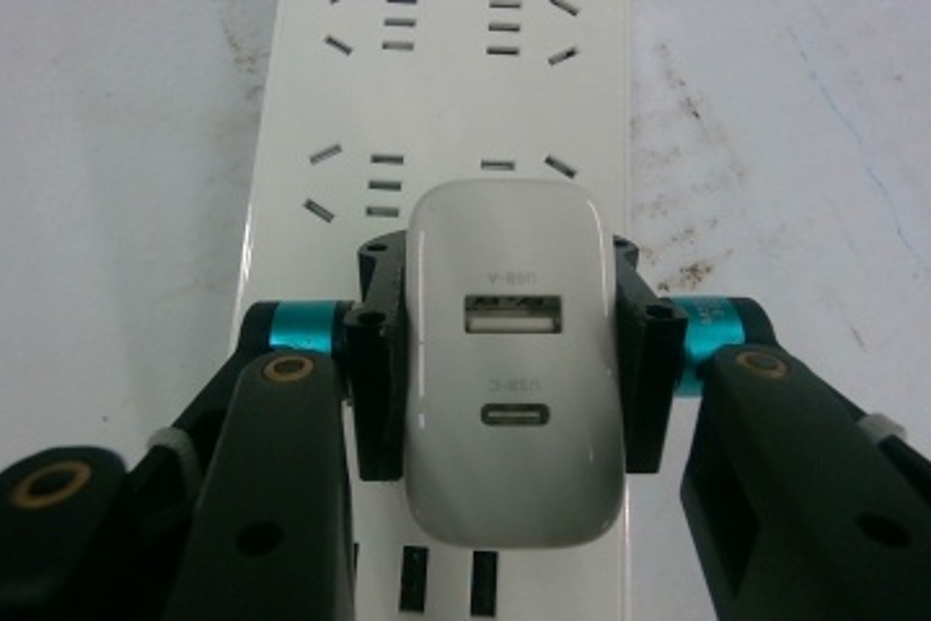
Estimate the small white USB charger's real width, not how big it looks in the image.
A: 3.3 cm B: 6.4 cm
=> A
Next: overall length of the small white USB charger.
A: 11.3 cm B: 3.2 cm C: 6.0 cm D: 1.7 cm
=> C
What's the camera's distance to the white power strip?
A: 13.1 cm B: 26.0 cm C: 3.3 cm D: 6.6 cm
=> A
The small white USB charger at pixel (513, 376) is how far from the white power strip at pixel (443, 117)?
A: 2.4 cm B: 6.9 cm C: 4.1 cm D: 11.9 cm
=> B
